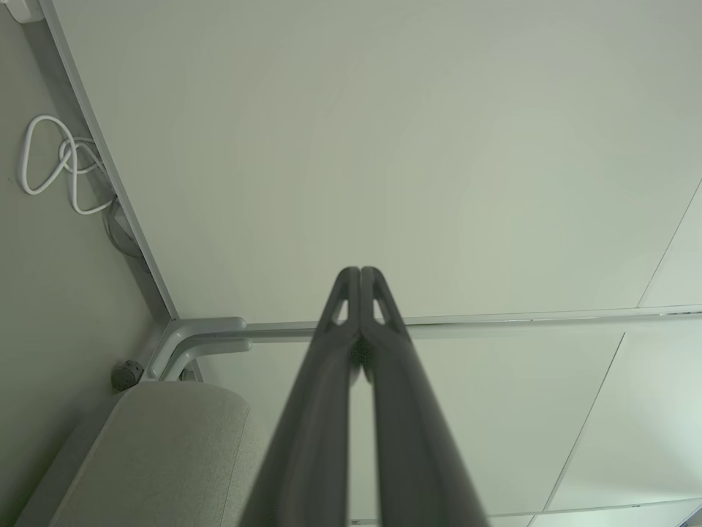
How far does point column 439, row 351 lie from the point of view of this shot?
0.960 m

Determine the additional camera distance of point column 484, row 334 over point column 221, row 216.
0.162 m

Say the depth of point column 242, row 142.
0.661 m

From where this photo was taken, how far away is point column 450, row 120?
0.626 m

